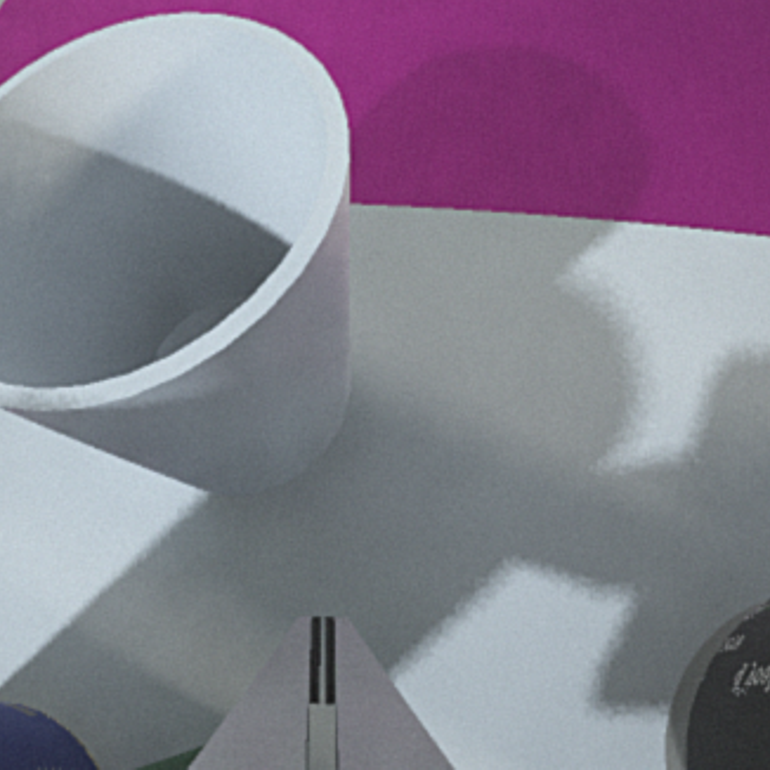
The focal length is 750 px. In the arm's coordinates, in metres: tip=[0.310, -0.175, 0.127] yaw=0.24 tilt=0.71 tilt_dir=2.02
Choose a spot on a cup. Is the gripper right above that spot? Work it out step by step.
Cup: pixel (149, 251)
Where the gripper would land, going straight down: (348, 638)
Offset right in the picture ~ -0.039 m
Offset up in the picture ~ 0.080 m
Picture right, in the arm's axes = (cos(yaw), sin(yaw)) = (cos(0.24), sin(0.24)) = (0.971, 0.238)
Picture up, in the arm's axes = (-sin(yaw), cos(yaw)) = (-0.238, 0.971)
Move = offset right * picture right + offset up * picture up = -0.039 * (0.971, 0.238) + 0.080 * (-0.238, 0.971) = (-0.057, 0.068) m
Goal = tip + move = (0.310, -0.175) + (-0.057, 0.068) = (0.253, -0.107) m
Length of the move = sqrt((-0.057)**2 + 0.068**2) = 0.089 m
Lined up (within 0.02 m)? 0.089 >= 0.02, so no
